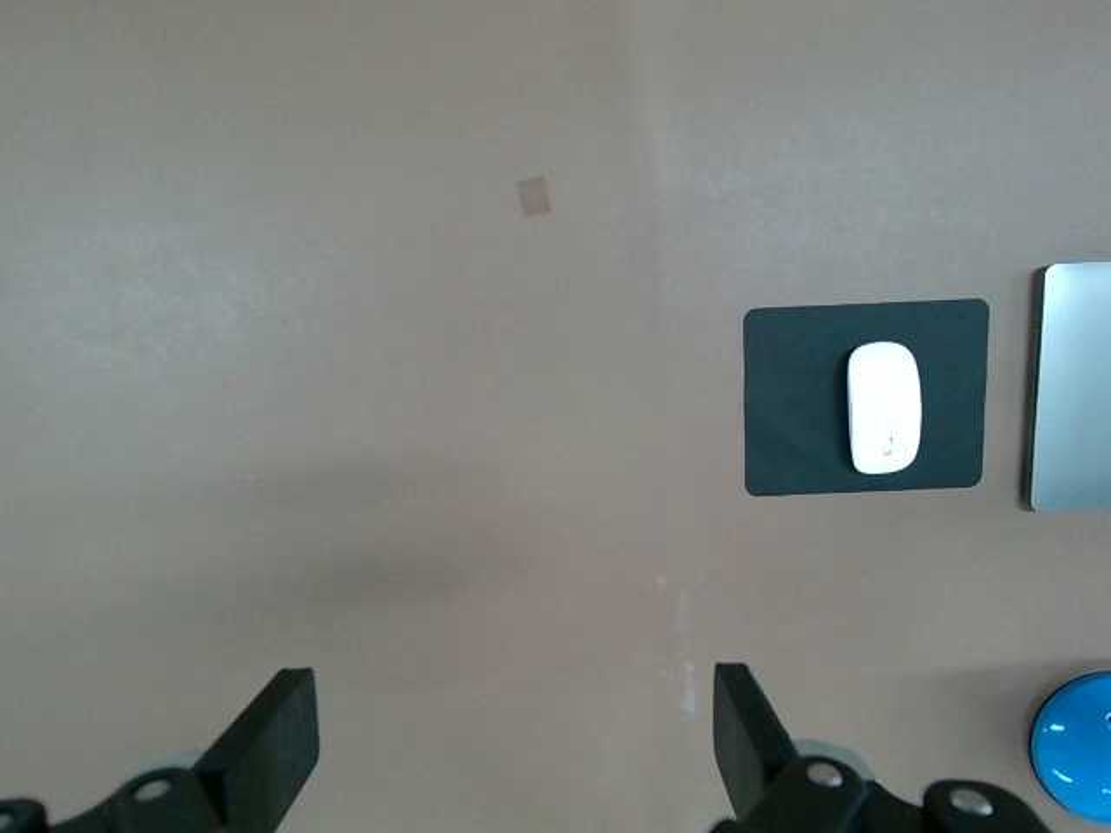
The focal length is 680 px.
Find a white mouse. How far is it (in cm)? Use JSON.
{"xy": [886, 389], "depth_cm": 56.1}
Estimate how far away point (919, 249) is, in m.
0.552
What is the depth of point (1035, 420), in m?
0.572
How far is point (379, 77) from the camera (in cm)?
53.4
